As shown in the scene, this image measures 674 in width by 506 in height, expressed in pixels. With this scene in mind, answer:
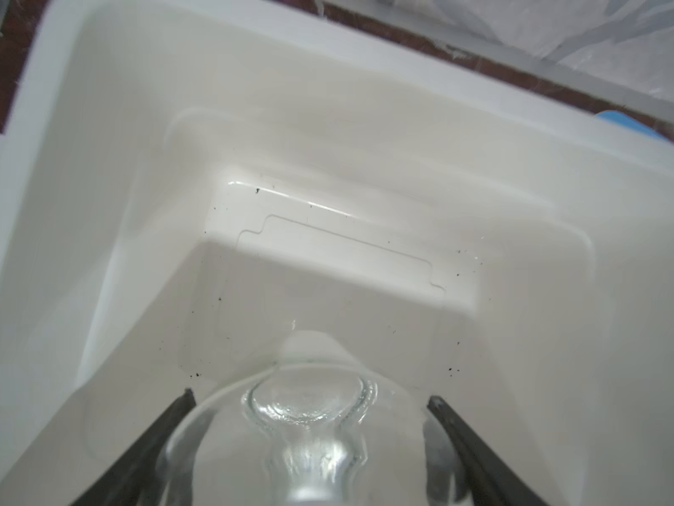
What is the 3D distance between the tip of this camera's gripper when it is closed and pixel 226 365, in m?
0.196

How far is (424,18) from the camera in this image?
320 mm

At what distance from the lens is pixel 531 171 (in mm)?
157

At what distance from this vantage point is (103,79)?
0.115 m

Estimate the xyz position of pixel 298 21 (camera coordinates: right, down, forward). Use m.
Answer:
(-0.016, -0.085, 0.111)

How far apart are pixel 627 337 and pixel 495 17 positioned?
31.9 cm

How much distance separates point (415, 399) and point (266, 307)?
0.169 metres

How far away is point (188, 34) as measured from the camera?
0.380ft

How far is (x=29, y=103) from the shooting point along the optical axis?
0.093 metres

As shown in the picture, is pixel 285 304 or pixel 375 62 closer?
pixel 375 62

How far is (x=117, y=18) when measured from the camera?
10.6 cm

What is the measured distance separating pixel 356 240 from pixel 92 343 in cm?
21.4

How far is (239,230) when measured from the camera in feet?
0.866

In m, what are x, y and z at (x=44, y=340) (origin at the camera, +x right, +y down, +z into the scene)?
(-0.131, 0.037, 0.114)

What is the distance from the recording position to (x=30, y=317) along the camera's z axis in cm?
10.5

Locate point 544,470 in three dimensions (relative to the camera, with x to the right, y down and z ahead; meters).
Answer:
(0.134, 0.133, 0.199)

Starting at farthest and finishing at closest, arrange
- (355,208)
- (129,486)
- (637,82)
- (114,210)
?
(637,82) > (355,208) > (114,210) > (129,486)

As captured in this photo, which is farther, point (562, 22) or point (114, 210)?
point (562, 22)

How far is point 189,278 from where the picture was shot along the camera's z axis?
9.88 inches

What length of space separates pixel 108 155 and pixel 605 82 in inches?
19.91

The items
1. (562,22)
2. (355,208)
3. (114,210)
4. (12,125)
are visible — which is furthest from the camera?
(562,22)

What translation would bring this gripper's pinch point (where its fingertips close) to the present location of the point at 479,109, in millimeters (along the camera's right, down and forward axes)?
(68, -106, 30)

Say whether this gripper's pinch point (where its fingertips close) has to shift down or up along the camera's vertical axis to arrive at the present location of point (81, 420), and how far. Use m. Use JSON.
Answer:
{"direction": "down", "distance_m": 0.038}

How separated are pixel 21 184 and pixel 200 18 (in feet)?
0.293

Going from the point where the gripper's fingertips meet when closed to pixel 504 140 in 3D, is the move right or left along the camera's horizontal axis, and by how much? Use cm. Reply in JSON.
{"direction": "right", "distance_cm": 8.6}

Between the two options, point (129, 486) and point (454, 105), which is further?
point (454, 105)

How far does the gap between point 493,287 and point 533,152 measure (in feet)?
0.587
